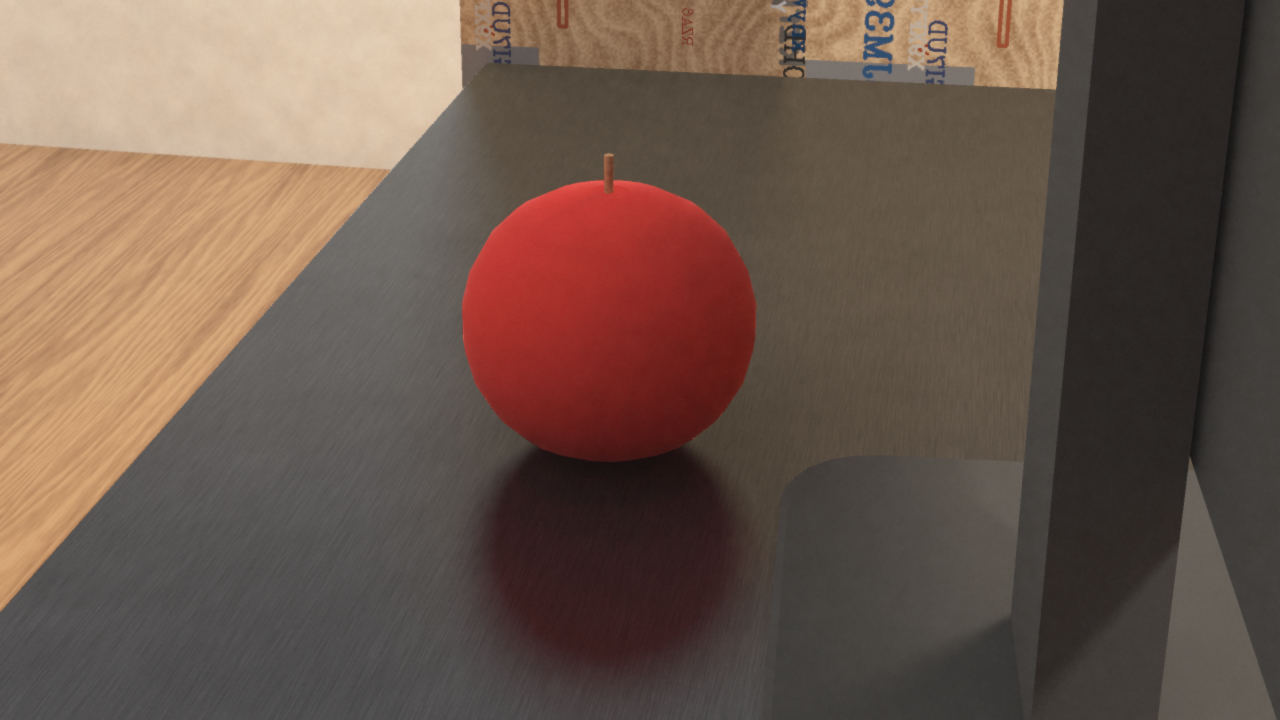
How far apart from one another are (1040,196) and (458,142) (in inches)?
9.19

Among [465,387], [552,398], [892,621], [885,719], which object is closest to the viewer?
[885,719]

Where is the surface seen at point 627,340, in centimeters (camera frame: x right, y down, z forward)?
(-0.3, -0.5, 52.1)

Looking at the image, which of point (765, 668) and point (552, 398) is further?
point (552, 398)

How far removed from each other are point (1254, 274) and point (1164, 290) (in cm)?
3.3

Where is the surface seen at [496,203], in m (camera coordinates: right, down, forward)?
(-0.053, -0.058, 0.763)

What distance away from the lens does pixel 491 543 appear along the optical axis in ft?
1.706

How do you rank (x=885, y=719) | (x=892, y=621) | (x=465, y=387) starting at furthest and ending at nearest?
(x=465, y=387)
(x=892, y=621)
(x=885, y=719)

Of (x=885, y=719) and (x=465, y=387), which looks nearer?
(x=885, y=719)

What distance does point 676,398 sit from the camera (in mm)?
531

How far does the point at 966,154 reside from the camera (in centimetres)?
82.1

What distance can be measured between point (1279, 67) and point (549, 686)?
8.42 inches

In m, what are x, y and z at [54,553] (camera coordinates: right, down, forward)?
(-0.146, 0.048, 0.514)

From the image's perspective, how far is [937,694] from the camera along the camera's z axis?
1.436 feet

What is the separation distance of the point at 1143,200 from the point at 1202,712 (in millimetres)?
123

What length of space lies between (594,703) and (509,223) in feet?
0.484

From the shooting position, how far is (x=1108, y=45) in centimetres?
36.0

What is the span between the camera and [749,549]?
518mm

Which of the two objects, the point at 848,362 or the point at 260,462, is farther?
the point at 848,362

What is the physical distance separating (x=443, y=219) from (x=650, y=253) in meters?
0.234

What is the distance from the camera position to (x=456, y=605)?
49.1 cm

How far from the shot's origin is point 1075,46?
38.8 cm

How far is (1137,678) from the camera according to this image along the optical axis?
1.342 feet
